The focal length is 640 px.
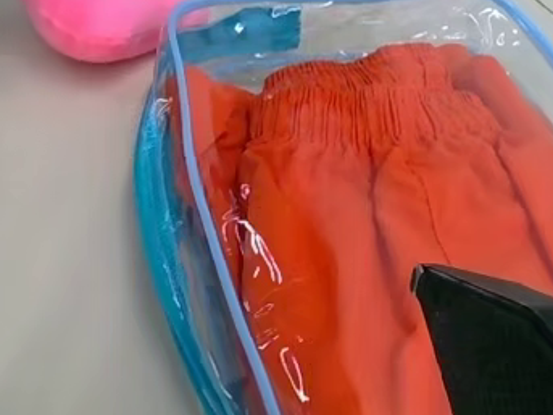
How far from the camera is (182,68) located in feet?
0.873

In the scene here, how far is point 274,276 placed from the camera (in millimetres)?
213

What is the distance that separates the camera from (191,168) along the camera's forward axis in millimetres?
231

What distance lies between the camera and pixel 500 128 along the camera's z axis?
11.06 inches

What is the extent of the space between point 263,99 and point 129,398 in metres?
0.137

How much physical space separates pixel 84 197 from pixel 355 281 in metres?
0.119

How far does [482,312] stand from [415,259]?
0.146 metres

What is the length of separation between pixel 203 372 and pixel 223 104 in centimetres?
12.0

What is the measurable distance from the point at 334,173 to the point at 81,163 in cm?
11.1

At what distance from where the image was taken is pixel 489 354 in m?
0.085

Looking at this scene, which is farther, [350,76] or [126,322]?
[350,76]

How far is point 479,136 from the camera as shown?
0.275 meters

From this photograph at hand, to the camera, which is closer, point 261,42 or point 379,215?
point 379,215

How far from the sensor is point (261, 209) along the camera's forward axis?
0.231 m

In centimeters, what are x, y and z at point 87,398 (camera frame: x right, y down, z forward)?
(-6.2, 6.3, 20.1)

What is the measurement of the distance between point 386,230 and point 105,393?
113mm

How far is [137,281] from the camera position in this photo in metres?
0.235

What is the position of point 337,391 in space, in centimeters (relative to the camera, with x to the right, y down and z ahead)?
(1.8, 5.4, 19.2)

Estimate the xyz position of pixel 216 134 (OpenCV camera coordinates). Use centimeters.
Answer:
(-2.4, -2.9, 25.7)

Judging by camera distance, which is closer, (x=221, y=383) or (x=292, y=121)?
(x=221, y=383)

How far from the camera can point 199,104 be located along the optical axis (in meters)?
0.259
